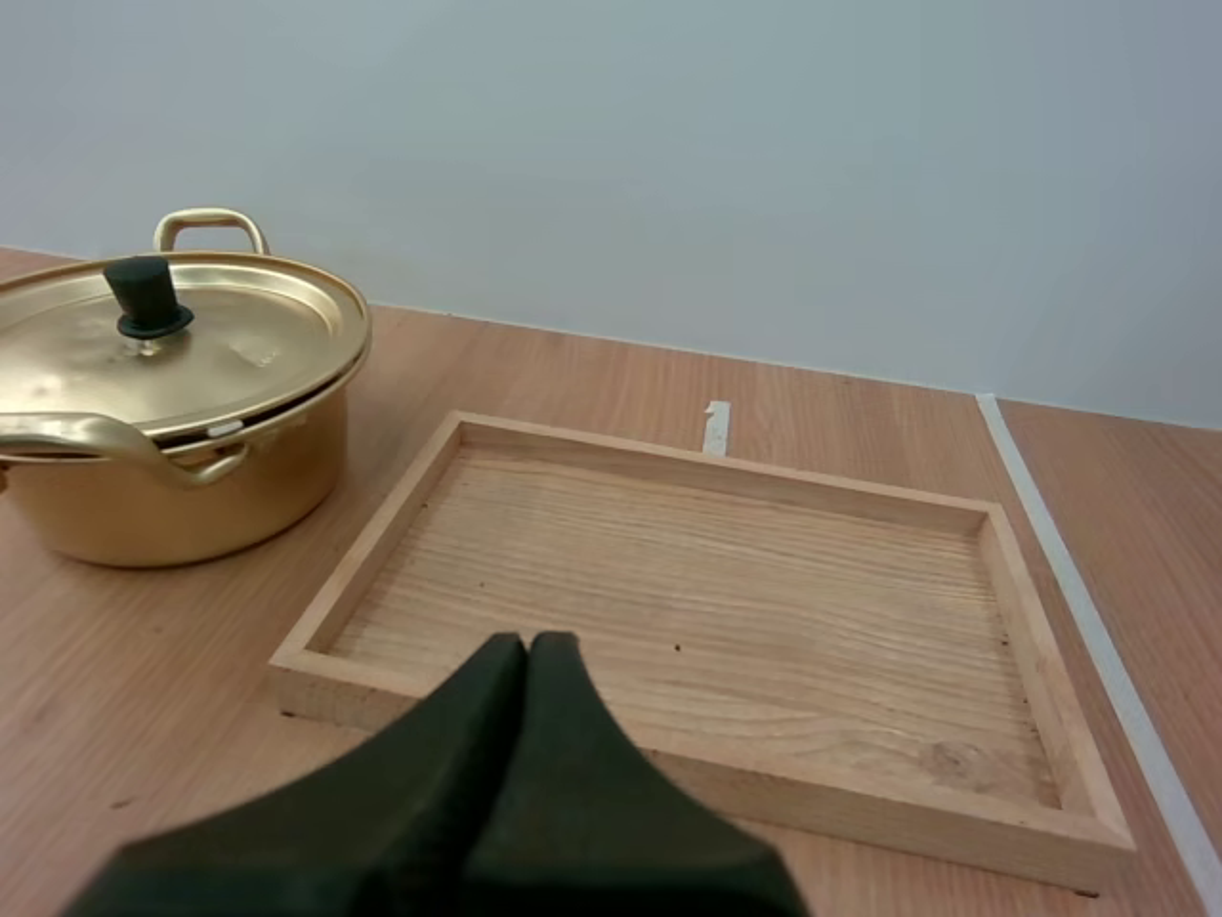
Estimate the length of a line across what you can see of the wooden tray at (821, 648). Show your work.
Real size ~ 26.0 cm
Edges: (352, 549), (1077, 705)
Size in the image = sqrt((1077 - 352)**2 + (705 - 549)**2) = 742 px
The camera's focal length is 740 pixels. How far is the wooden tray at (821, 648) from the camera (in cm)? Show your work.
Depth = focal length * real size / size in the image = 740 * 26.0 / 742 = 25.9 cm
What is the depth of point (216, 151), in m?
0.47
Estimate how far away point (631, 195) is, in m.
0.43
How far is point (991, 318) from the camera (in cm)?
43.9
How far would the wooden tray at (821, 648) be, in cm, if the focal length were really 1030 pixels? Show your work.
Depth = focal length * real size / size in the image = 1030 * 26.0 / 742 = 36.1 cm
